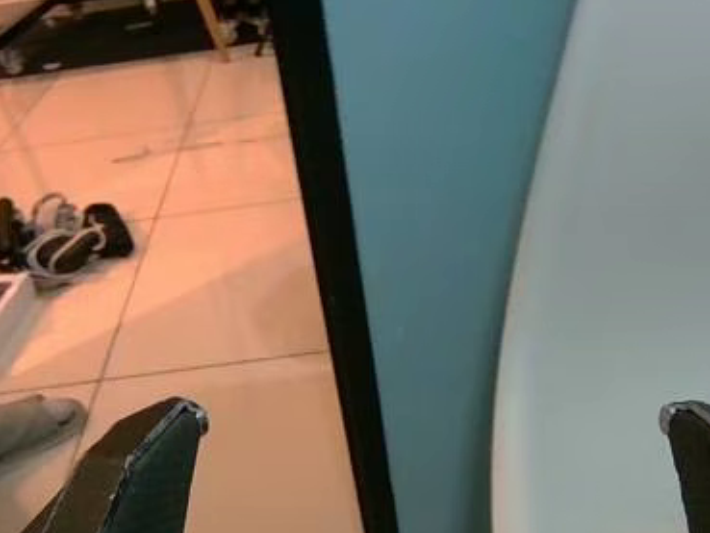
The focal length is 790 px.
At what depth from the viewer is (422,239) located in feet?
1.616

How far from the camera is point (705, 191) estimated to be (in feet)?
1.220

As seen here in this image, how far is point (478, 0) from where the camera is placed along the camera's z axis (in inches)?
16.23

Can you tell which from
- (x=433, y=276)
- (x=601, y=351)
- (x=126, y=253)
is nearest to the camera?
(x=601, y=351)

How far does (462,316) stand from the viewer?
1.721ft

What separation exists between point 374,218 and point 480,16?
134 mm

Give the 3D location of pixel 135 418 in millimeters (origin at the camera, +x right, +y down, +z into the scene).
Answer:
(-29, 20, 102)

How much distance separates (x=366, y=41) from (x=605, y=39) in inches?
5.10

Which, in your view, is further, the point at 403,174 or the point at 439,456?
the point at 439,456

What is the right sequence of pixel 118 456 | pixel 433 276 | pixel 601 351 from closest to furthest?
pixel 118 456 → pixel 601 351 → pixel 433 276

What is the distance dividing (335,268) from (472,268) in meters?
0.090

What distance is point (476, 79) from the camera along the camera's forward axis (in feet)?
1.426

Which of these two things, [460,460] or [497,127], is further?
[460,460]

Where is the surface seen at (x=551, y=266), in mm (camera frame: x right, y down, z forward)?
(97, 0, 384)

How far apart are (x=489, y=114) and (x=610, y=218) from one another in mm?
104

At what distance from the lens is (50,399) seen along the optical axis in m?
1.122

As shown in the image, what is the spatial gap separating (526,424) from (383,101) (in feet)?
0.637

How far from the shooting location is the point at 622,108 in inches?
14.33

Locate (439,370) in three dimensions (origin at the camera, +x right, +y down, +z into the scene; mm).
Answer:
(60, 74, 553)

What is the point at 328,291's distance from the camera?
53.6 cm

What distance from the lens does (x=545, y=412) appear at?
0.383 m

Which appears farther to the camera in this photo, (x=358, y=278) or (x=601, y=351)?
(x=358, y=278)

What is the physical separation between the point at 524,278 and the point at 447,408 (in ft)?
0.693
